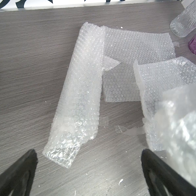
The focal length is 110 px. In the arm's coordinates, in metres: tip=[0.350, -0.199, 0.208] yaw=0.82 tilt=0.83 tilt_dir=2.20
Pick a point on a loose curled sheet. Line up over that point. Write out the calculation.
Loose curled sheet: pixel (80, 95)
Going straight down, the gripper lands at: (75, 146)
Gap right in the image ≈ 0.007 m
Gap up in the image ≈ 0.087 m
Image right, in the arm's axes = (cos(yaw), sin(yaw)) = (cos(0.82), sin(0.82)) = (0.682, 0.731)
Image up, in the arm's axes = (-sin(yaw), cos(yaw)) = (-0.731, 0.682)
Move = gap right * image right + gap up * image up = 0.007 * (0.682, 0.731) + 0.087 * (-0.731, 0.682) = (-0.059, 0.064) m
Target = tip + move = (0.350, -0.199) + (-0.059, 0.064) = (0.291, -0.135) m
Length of the move = sqrt((-0.059)^2 + 0.064^2) = 0.087 m
Lined up before moving (within 0.02 m)? 0.087 >= 0.02, so no
